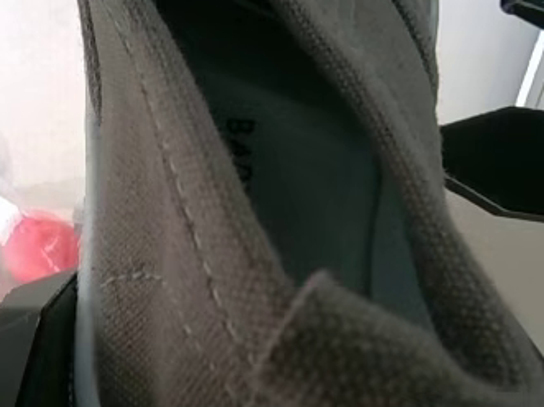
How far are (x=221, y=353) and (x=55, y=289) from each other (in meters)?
0.036

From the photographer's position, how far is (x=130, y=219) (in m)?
0.073

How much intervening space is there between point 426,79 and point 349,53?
0.021 meters

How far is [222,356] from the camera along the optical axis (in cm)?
6.0

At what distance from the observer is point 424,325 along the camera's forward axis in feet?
0.216

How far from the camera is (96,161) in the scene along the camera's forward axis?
8.0 centimetres

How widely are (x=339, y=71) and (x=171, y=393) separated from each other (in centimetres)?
4.2

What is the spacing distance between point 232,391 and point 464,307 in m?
0.024

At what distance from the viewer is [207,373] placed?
0.200 feet

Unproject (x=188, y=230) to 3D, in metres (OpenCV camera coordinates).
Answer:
(-0.008, 0.003, 0.064)

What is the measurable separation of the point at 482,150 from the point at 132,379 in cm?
13.9

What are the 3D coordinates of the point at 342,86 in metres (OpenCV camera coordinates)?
(0.008, -0.014, 0.080)

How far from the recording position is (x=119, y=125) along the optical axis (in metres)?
0.076

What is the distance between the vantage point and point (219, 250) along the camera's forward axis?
61mm

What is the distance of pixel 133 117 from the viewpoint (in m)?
0.074

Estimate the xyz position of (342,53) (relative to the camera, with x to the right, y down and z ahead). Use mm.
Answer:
(8, -18, 81)

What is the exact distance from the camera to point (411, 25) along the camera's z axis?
102mm

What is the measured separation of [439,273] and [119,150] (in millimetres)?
38
